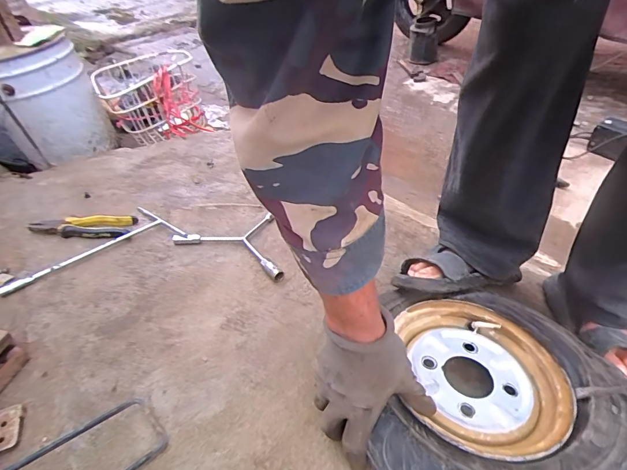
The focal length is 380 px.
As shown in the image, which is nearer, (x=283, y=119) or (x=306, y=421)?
(x=283, y=119)

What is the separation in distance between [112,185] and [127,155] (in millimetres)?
201

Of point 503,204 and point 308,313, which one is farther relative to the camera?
point 308,313

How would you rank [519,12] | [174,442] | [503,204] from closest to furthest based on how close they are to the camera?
[519,12] → [174,442] → [503,204]

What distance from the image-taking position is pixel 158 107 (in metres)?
1.311

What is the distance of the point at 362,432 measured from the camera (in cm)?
39.5

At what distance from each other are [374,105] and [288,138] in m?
0.062

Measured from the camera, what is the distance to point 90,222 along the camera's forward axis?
748 millimetres

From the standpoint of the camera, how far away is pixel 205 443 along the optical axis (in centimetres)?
43.9

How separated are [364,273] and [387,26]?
0.618 feet

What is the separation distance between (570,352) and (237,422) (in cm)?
42.7

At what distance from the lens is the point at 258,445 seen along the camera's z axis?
1.452 ft

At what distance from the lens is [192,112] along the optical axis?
1.372 m

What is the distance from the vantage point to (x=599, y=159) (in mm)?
1069

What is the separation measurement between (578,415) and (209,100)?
62.42 inches

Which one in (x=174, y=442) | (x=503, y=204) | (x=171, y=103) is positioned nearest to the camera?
(x=174, y=442)

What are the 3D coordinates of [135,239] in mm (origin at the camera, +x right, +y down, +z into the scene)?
(-346, 8, 734)

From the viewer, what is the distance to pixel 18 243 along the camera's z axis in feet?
2.289

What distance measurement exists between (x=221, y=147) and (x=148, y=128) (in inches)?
13.34

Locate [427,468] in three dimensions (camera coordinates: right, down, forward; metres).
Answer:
(0.110, 0.226, 0.364)

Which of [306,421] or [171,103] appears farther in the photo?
[171,103]

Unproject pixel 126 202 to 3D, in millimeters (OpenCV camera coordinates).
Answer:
(-419, -73, 845)

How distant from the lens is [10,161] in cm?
112.0
